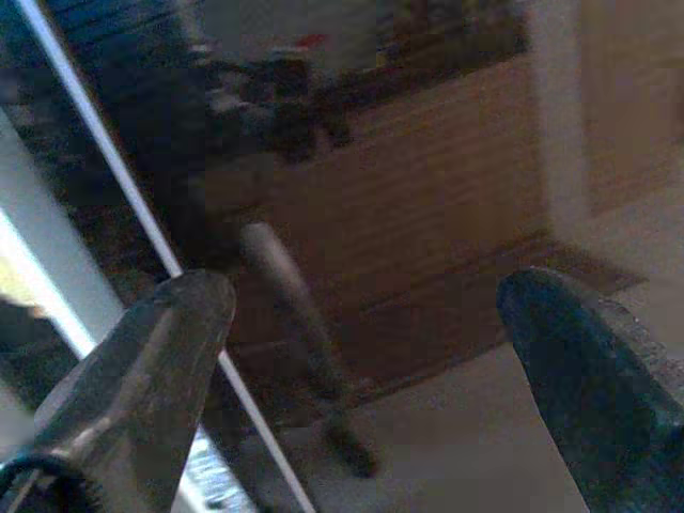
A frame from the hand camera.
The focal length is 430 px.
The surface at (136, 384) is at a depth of 6.0 centimeters.
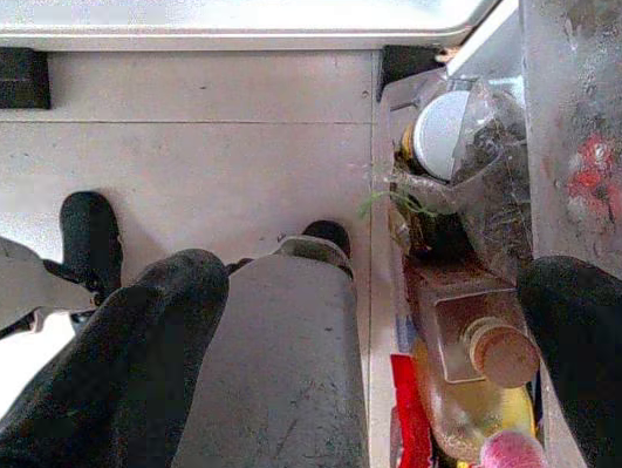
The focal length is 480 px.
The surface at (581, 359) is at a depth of 7.8 centimeters.
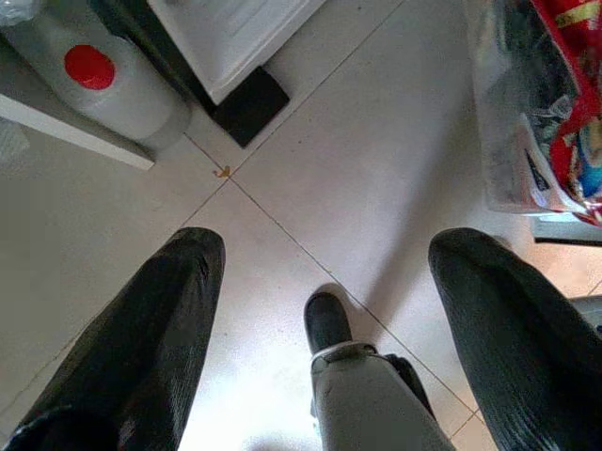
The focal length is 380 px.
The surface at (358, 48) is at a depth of 63.1 centimeters.
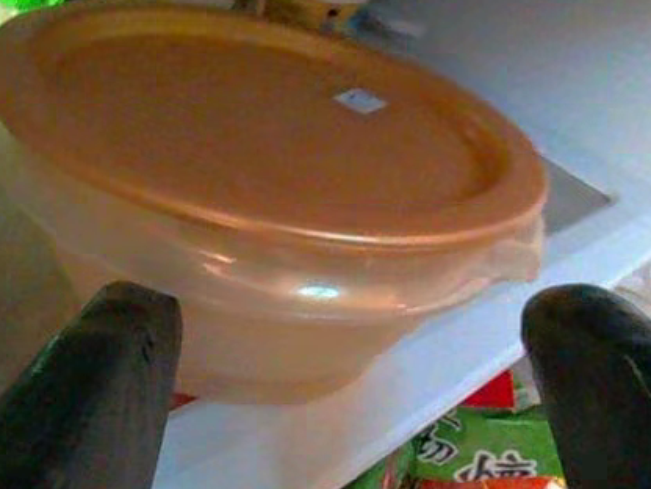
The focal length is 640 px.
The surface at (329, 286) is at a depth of 10.7 centimeters.
